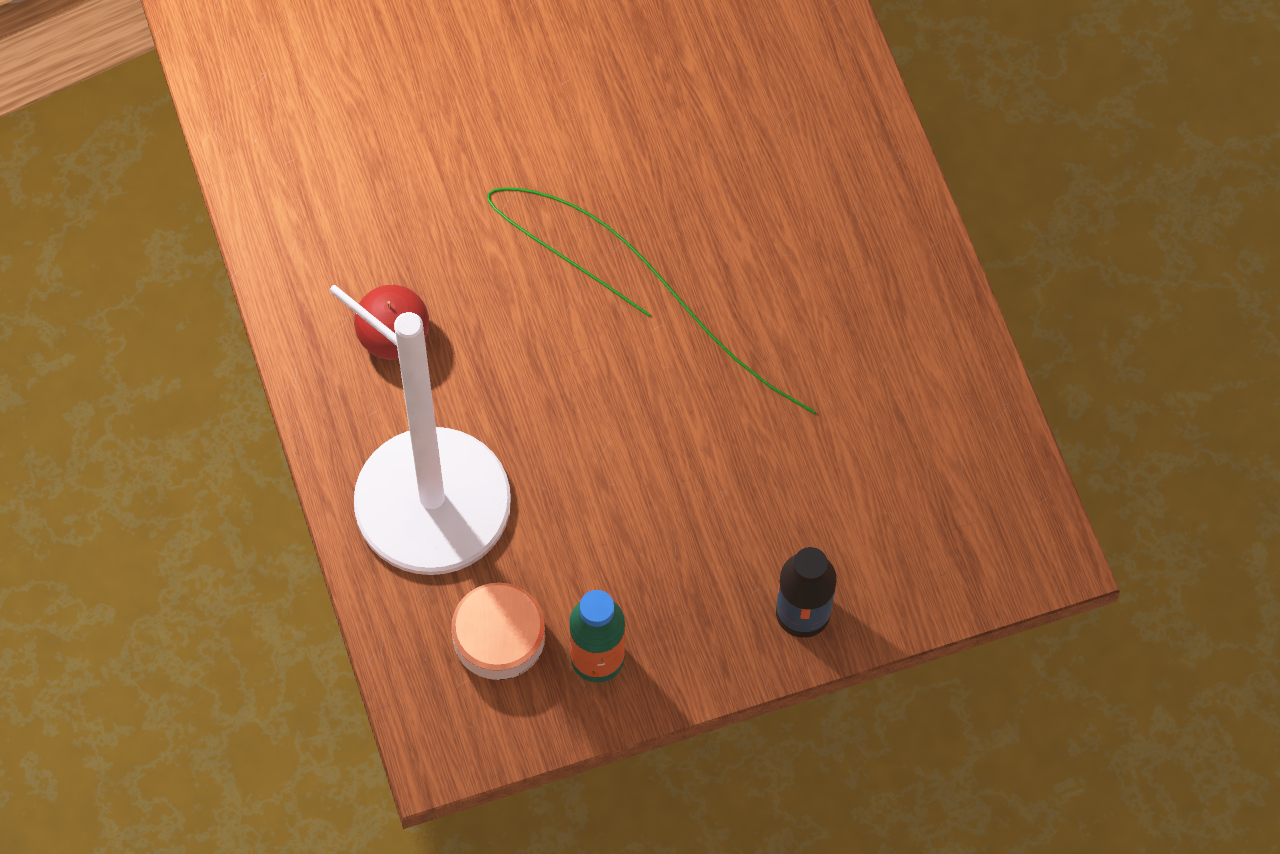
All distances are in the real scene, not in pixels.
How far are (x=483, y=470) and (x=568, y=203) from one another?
29.8 cm

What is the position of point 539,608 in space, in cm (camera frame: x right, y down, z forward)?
(-9.2, 16.6, 292.1)

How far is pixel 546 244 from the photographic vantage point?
3104mm

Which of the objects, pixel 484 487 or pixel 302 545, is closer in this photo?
pixel 484 487

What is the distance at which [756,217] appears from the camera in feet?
10.239

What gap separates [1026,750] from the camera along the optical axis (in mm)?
3604

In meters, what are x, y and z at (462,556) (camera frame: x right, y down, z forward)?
(-0.164, 0.120, 2.960)

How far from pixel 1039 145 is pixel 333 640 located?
105.9 centimetres

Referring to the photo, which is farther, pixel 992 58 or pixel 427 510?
pixel 992 58

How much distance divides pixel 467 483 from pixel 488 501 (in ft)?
0.089

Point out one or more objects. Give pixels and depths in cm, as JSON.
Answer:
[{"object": "can", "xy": [498, 631], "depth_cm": 290.8}]

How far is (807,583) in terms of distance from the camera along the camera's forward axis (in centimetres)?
285.0

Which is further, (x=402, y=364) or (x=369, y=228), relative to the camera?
(x=369, y=228)

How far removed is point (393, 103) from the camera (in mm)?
3169

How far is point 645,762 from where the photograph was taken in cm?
359.5

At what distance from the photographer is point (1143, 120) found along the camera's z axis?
393.2 centimetres

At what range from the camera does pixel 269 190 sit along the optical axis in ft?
10.266

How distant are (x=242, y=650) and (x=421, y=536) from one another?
73.8 cm
